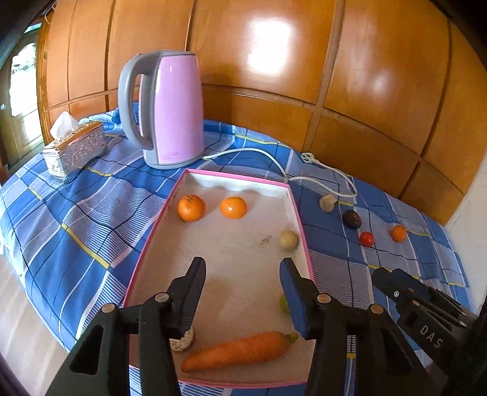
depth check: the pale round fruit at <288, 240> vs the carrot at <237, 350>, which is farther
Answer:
The pale round fruit
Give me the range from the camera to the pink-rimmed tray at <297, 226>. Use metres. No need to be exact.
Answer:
0.26 metres
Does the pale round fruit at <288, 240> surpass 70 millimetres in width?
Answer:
No
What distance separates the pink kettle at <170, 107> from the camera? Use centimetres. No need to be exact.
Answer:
28 centimetres
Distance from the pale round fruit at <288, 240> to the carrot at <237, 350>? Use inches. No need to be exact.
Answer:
6 inches
